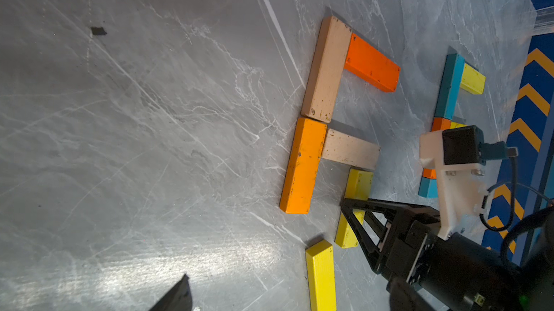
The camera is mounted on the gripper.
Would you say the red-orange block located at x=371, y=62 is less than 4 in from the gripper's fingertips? no
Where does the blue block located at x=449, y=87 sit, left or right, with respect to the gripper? right
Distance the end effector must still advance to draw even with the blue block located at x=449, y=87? 12.1 in
